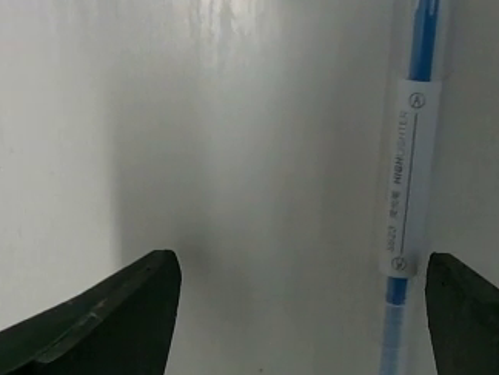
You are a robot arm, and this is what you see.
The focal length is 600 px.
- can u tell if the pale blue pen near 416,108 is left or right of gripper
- right
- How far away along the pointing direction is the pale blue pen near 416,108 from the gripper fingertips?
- about 2.4 cm
